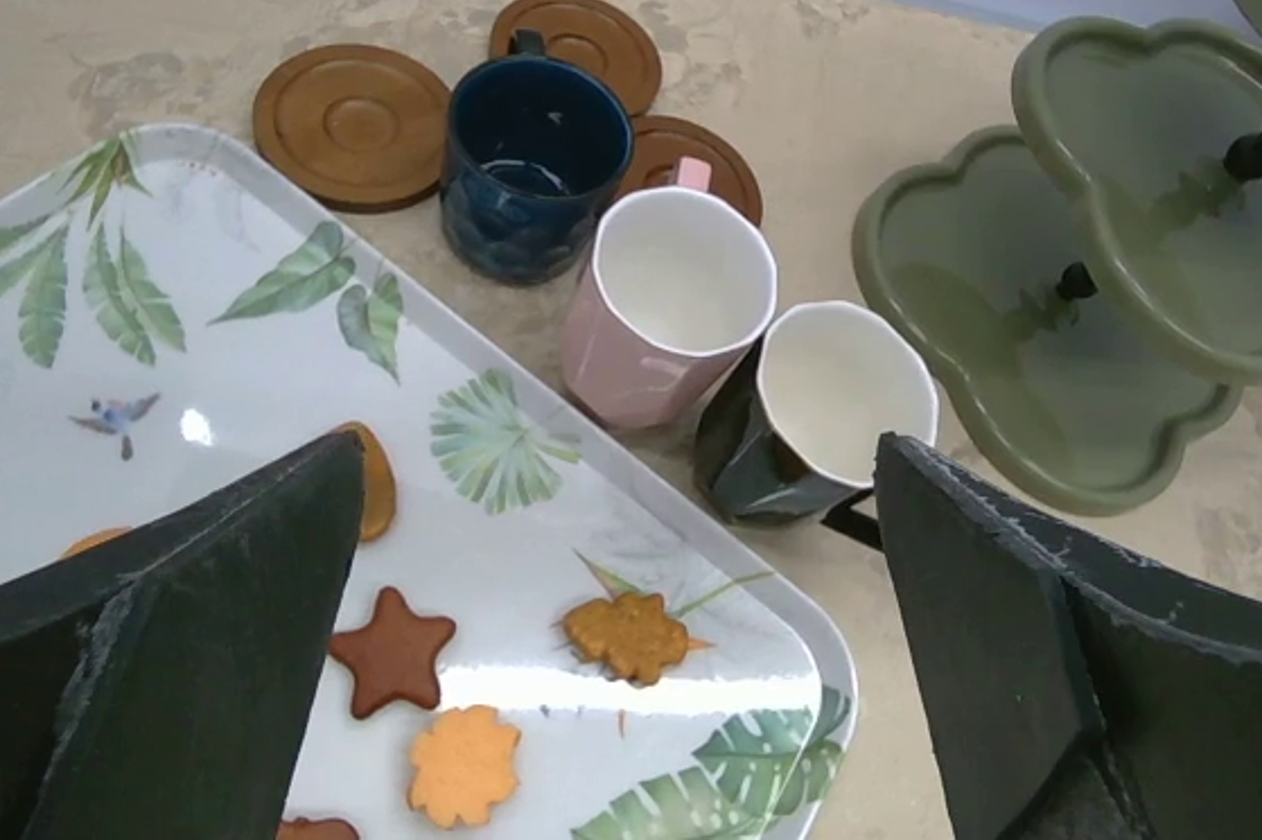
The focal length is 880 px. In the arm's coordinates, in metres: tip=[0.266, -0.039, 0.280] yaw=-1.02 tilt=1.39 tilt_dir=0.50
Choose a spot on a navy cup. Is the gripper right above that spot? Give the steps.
Navy cup: pixel (542, 141)
Going straight down, the gripper lands at: (460, 674)
Offset right in the picture ≈ 0.010 m
Offset up in the picture ≈ 0.257 m
Picture right, in the arm's axes = (cos(yaw), sin(yaw)) = (cos(-1.02), sin(-1.02)) = (0.523, -0.852)
Picture up, in the arm's axes = (-sin(yaw), cos(yaw)) = (0.852, 0.523)
Move = offset right × picture right + offset up × picture up = 0.010 × (0.523, -0.852) + 0.257 × (0.852, 0.523) = (0.224, 0.126) m
Goal = tip + move = (0.266, -0.039) + (0.224, 0.126) = (0.490, 0.087) m
Distance to move = √(0.224² + 0.126²) = 0.257 m
Lined up (within 0.02 m)? 0.257 ≥ 0.02, so no
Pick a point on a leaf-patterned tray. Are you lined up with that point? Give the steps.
Leaf-patterned tray: pixel (156, 315)
Going straight down, the gripper lands at: (460, 674)
Offset right in the picture ≈ -0.153 m
Offset up in the picture ≈ 0.145 m
Picture right, in the arm's axes = (cos(yaw), sin(yaw)) = (cos(-1.02), sin(-1.02)) = (0.523, -0.852)
Picture up, in the arm's axes = (-sin(yaw), cos(yaw)) = (0.852, 0.523)
Move = offset right × picture right + offset up × picture up = -0.153 × (0.523, -0.852) + 0.145 × (0.852, 0.523) = (0.044, 0.206) m
Goal = tip + move = (0.266, -0.039) + (0.044, 0.206) = (0.310, 0.167) m
Distance to move = √(0.044² + 0.206²) = 0.211 m
Lined up (within 0.02 m)? 0.211 ≥ 0.02, so no
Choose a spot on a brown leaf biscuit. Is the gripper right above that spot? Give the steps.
Brown leaf biscuit: pixel (628, 631)
Going straight down, the gripper lands at: (460, 674)
Offset right in the picture ≈ 0.071 m
Offset up in the picture ≈ 0.020 m
Picture right, in the arm's axes = (cos(yaw), sin(yaw)) = (cos(-1.02), sin(-1.02)) = (0.523, -0.852)
Picture up, in the arm's axes = (-sin(yaw), cos(yaw)) = (0.852, 0.523)
Move = offset right × picture right + offset up × picture up = 0.071 × (0.523, -0.852) + 0.020 × (0.852, 0.523) = (0.054, -0.050) m
Goal = tip + move = (0.266, -0.039) + (0.054, -0.050) = (0.320, -0.089) m
Distance to move = √(0.054² + (-0.050)²) = 0.074 m
Lined up (within 0.02 m)? 0.074 ≥ 0.02, so no
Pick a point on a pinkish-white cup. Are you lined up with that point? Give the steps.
Pinkish-white cup: pixel (673, 303)
Going straight down, the gripper lands at: (460, 674)
Offset right in the picture ≈ 0.066 m
Offset up in the picture ≈ 0.140 m
Picture right, in the arm's axes = (cos(yaw), sin(yaw)) = (cos(-1.02), sin(-1.02)) = (0.523, -0.852)
Picture up, in the arm's axes = (-sin(yaw), cos(yaw)) = (0.852, 0.523)
Move = offset right × picture right + offset up × picture up = 0.066 × (0.523, -0.852) + 0.140 × (0.852, 0.523) = (0.154, 0.017) m
Goal = tip + move = (0.266, -0.039) + (0.154, 0.017) = (0.420, -0.022) m
Distance to move = √(0.154² + 0.017²) = 0.155 m
Lined up (within 0.02 m)? 0.155 ≥ 0.02, so no
